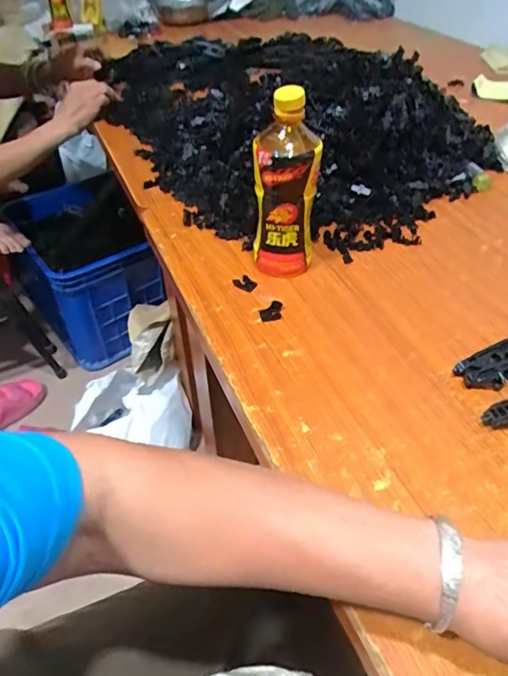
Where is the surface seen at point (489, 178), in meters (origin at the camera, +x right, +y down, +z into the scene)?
(0.350, -0.237, 0.729)

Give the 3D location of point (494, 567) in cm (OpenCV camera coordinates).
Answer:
(13.7, 13.2, 28.1)

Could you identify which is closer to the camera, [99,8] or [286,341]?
[286,341]

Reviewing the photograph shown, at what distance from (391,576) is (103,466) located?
0.567 feet

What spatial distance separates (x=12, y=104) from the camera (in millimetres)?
1240

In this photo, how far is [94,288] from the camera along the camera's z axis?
115.3 centimetres

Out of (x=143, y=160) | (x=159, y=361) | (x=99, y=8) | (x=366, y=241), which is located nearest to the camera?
(x=366, y=241)

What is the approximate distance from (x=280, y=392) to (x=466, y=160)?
1.688 feet

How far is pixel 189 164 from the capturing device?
2.437 ft

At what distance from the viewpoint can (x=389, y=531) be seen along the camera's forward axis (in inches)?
11.23

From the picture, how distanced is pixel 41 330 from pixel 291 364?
1.07 metres

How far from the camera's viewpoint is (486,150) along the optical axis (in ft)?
2.50

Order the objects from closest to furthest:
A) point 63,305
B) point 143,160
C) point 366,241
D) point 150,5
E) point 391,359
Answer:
point 391,359 < point 366,241 < point 143,160 < point 63,305 < point 150,5

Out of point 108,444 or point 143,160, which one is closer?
point 108,444

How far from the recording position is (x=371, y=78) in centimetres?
68.8

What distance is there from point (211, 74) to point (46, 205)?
0.56 meters

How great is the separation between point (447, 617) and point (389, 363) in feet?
0.81

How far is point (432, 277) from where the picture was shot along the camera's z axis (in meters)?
0.58

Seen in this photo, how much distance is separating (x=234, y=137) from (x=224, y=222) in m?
0.15

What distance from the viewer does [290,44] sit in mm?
1191

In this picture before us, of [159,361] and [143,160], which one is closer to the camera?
[143,160]

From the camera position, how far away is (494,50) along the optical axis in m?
1.20

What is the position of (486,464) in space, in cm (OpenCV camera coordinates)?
(19.1, 10.4, 40.3)
